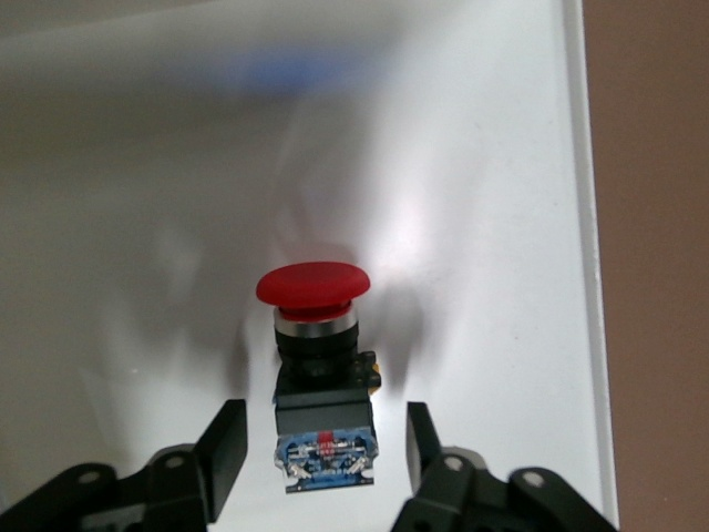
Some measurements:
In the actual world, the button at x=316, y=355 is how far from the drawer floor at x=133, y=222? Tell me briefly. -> approx 0.088 meters
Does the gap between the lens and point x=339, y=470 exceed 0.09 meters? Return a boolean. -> true
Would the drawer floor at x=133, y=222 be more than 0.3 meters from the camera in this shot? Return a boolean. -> false
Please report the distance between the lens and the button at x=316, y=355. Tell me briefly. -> The camera is 0.145 meters from the button at x=316, y=355.
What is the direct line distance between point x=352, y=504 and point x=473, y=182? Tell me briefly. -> approx 0.151 meters
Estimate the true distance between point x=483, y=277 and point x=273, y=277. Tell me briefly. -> About 0.084 meters apart.
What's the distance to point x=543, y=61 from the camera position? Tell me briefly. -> I'd estimate 0.159 meters.
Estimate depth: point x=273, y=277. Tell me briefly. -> Looks like 0.151 meters.
